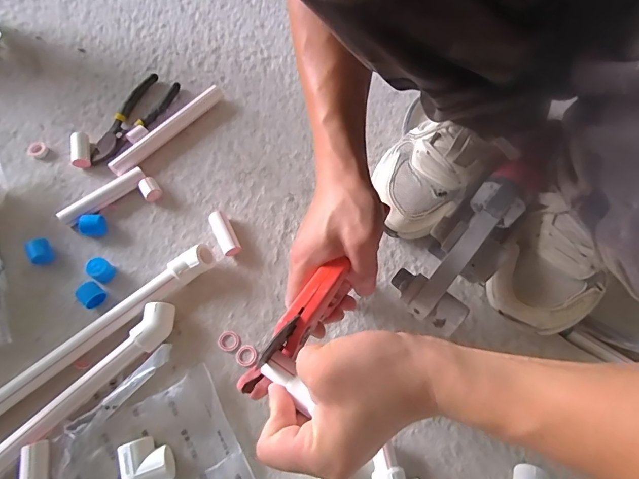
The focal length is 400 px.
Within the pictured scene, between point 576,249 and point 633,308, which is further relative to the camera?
point 633,308

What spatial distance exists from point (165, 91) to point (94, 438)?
434 millimetres

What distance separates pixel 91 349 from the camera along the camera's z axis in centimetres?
40.5

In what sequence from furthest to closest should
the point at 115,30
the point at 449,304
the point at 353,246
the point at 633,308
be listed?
the point at 115,30 > the point at 633,308 > the point at 449,304 > the point at 353,246

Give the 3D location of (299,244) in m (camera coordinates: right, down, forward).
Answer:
(-0.017, 0.004, 0.351)

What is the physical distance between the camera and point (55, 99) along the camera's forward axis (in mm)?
551

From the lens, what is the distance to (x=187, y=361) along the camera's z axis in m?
0.413

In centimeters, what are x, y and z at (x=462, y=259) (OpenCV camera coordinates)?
(13.3, 1.8, 37.5)

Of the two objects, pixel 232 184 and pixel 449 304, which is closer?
pixel 449 304

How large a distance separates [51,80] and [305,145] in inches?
14.63

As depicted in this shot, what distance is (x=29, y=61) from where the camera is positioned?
1.908 ft

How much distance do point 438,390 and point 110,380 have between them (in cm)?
31.4

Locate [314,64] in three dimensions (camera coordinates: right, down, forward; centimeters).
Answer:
(-0.5, -15.5, 35.7)

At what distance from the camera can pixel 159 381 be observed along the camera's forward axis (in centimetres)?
39.9

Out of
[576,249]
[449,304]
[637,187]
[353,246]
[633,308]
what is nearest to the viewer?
[637,187]

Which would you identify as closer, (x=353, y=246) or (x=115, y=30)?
(x=353, y=246)

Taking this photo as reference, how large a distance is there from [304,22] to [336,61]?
4.7cm

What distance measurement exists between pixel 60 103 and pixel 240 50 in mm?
263

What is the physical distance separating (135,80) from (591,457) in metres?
0.640

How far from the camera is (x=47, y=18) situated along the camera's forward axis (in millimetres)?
626

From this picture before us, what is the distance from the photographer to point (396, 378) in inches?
9.43

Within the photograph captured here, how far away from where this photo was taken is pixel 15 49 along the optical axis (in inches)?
23.27

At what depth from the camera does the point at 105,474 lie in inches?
14.38
